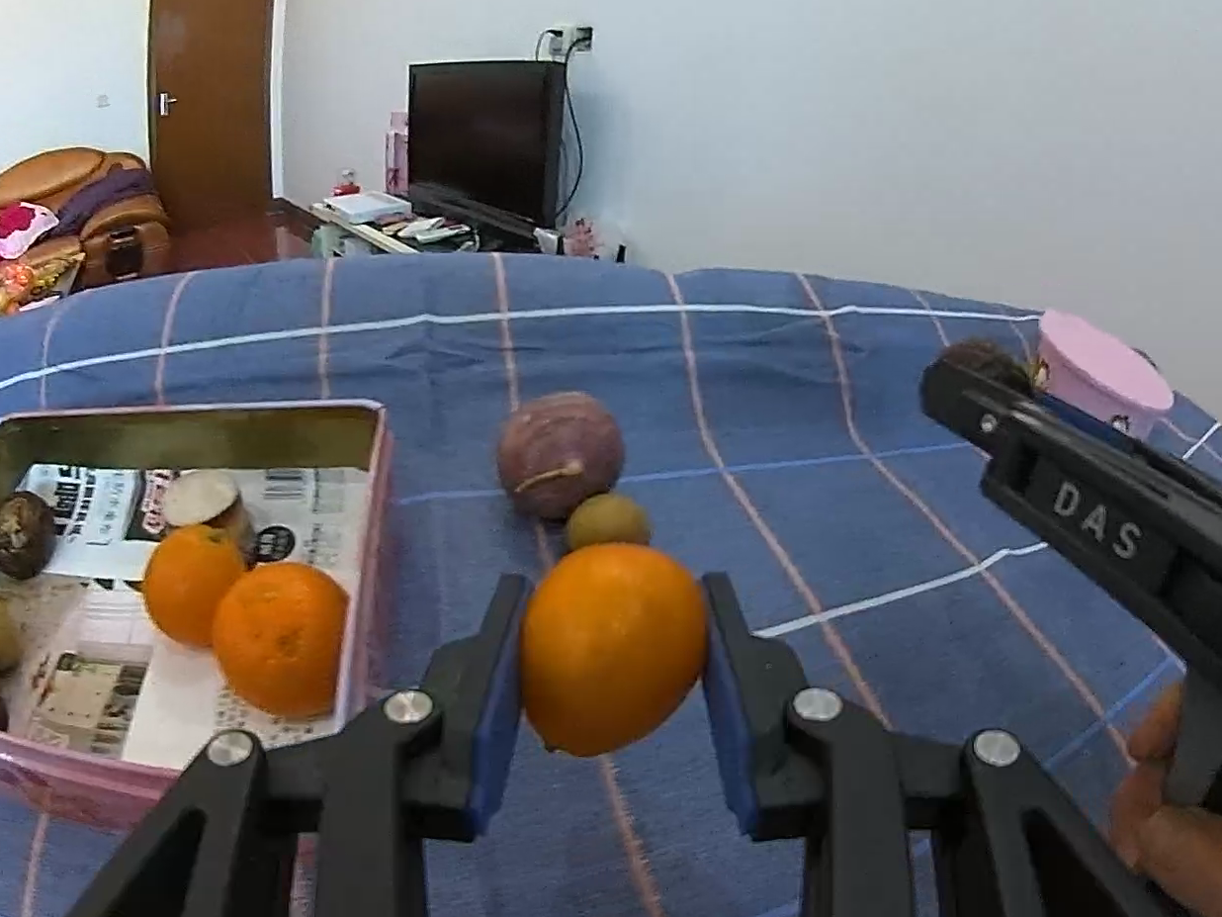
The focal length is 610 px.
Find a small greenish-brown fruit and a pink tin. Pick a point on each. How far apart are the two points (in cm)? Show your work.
Small greenish-brown fruit: pixel (610, 519), depth: about 21.1 cm
Pink tin: pixel (308, 438), depth: about 21.3 cm
Difference across the image: about 12.0 cm
Depth difference = 21.3 - 21.1 = 0.2 cm
Total distance = sqrt(difference across the image^2 + depth difference^2) = sqrt(12.0^2 + 0.2^2) = 12.0 cm
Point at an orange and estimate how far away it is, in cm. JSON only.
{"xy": [616, 621], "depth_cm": 9.5}
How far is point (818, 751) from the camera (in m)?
0.070
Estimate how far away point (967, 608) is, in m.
0.208
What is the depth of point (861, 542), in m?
0.242
